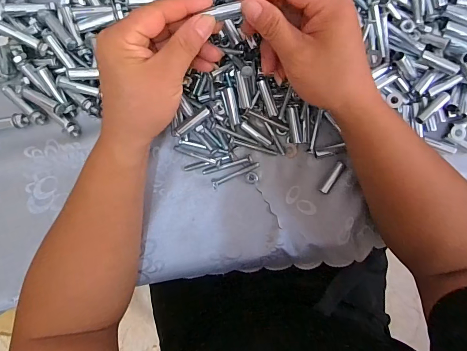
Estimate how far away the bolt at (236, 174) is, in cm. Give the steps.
Endpoints: (212, 185), (258, 162)
True span: about 5.7 cm
Span in the image = sqrt((258 - 212)^2 + (185 - 162)^2) = 51 px
Focal length: about 330 px
Distance = focal length * true span / span in the image = 330 * 5.7 / 51 = 36.9 cm
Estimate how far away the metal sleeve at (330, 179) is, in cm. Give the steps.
Endpoints: (343, 162), (322, 193)
True span: about 4.1 cm
Span in the image = sqrt((343 - 322)^2 + (193 - 162)^2) = 37 px
Distance = focal length * true span / span in the image = 330 * 4.1 / 37 = 36.6 cm
